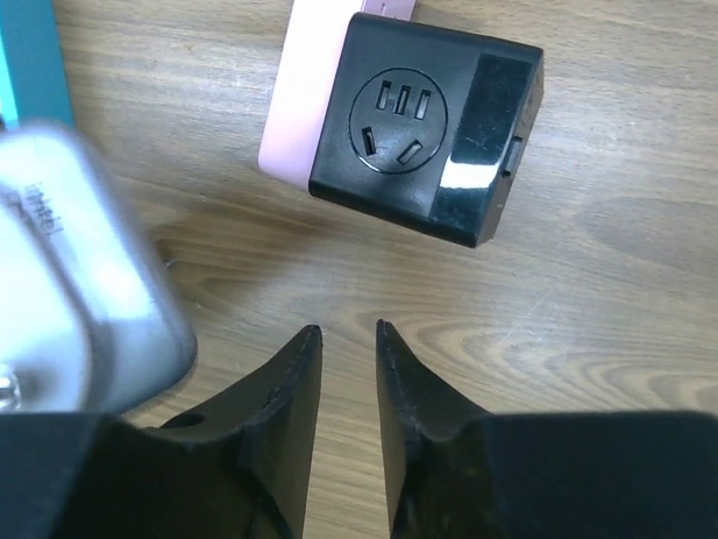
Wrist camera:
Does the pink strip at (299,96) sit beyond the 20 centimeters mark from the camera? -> No.
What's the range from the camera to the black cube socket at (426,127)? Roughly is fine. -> 14 centimeters.
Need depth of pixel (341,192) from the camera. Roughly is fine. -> 15 centimeters.
